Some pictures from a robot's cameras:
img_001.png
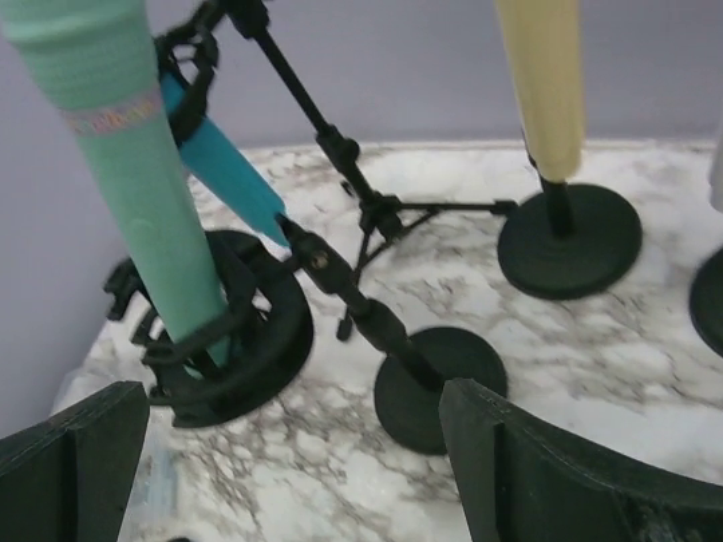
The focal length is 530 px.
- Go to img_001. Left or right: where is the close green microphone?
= left
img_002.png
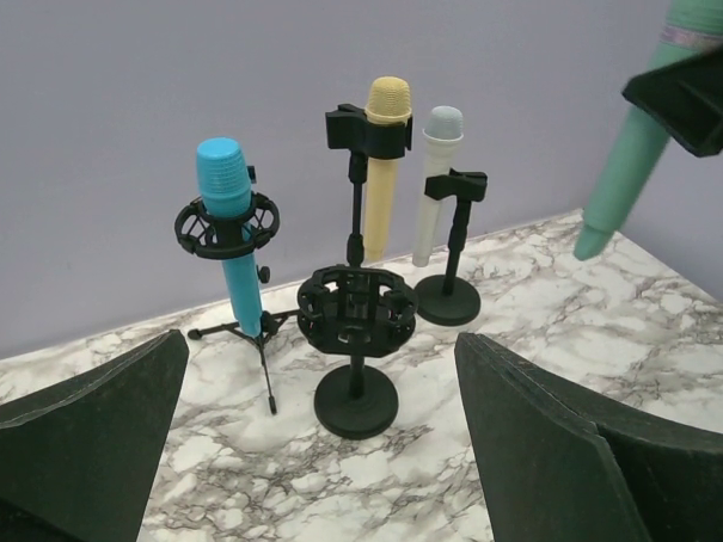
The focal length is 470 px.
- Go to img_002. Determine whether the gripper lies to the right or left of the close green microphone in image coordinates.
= left
